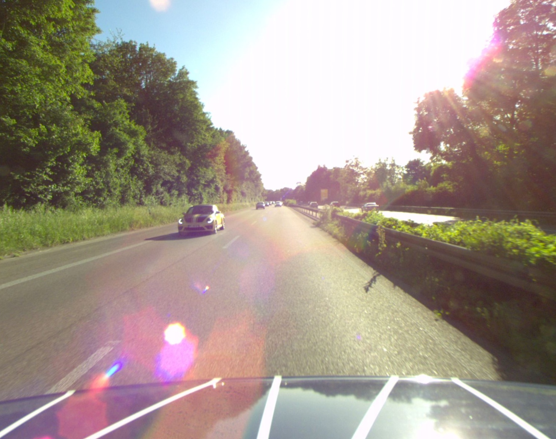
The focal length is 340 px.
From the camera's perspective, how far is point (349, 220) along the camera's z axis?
1468cm

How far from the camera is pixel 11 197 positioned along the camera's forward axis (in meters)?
18.9

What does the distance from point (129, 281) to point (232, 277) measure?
222cm

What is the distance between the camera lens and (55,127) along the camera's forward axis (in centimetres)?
2184

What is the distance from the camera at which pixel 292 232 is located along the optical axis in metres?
18.0

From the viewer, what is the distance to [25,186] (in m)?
19.3

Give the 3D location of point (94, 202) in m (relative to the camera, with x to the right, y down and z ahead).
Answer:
(-12.03, -1.15, 22.64)

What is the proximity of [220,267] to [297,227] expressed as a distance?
1234 cm

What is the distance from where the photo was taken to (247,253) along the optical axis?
37.1ft

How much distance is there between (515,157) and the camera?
2708 cm

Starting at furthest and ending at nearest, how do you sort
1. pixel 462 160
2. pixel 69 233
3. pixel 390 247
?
pixel 462 160, pixel 69 233, pixel 390 247

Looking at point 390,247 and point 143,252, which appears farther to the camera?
point 143,252

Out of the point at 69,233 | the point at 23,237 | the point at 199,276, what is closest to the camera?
the point at 199,276

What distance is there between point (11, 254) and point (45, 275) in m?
3.87

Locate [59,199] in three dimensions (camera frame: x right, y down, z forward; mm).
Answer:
(-12652, -1185, 19960)

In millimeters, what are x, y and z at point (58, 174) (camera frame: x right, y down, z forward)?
(-12548, -2629, 19642)

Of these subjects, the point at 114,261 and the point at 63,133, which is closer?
the point at 114,261

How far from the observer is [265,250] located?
11626 millimetres

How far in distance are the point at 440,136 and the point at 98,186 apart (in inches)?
1091

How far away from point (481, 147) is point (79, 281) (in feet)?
119

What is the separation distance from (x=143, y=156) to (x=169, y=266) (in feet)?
80.5

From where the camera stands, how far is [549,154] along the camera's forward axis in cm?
2122
